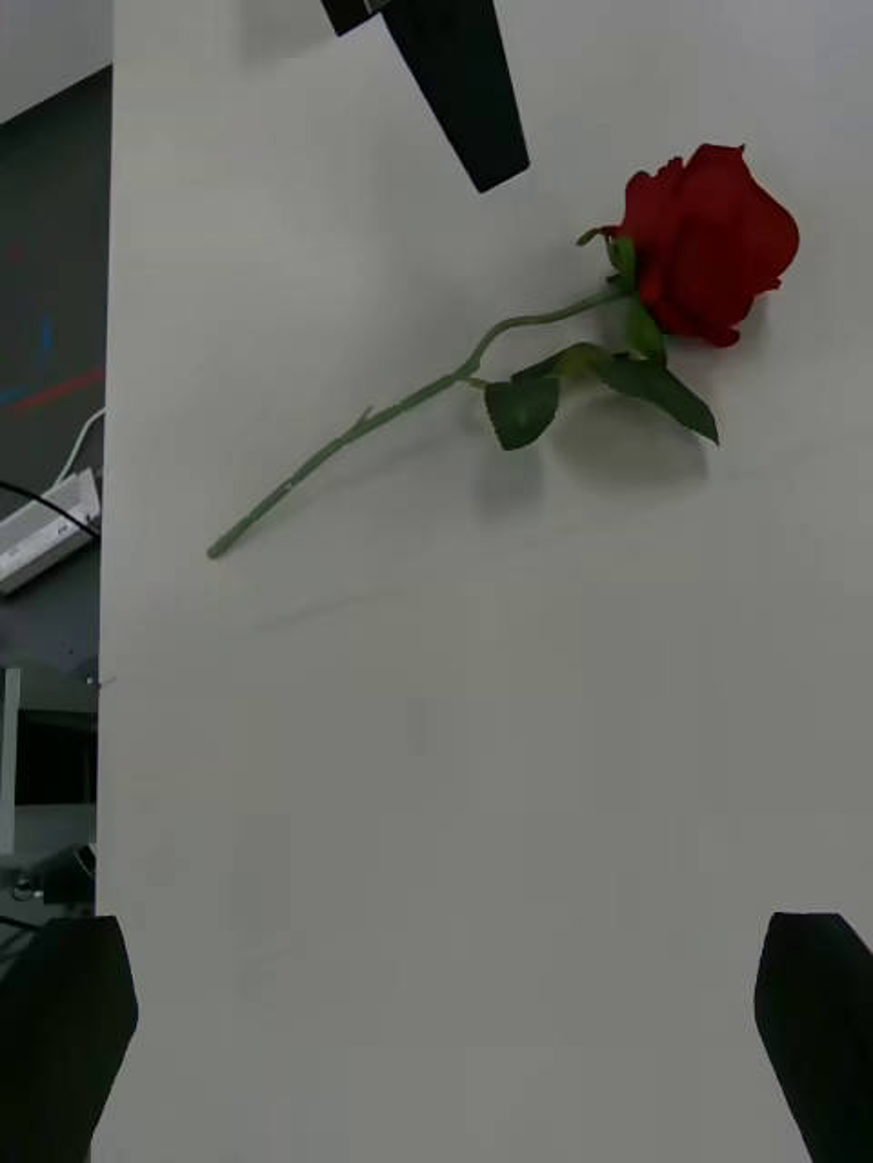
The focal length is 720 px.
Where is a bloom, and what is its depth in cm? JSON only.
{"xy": [704, 244], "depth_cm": 28.3}
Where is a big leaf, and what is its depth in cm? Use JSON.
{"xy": [517, 413], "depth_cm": 29.7}
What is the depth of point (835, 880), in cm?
23.9
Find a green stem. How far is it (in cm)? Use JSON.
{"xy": [364, 426], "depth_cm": 37.4}
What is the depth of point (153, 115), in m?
0.575
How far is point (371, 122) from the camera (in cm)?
47.1
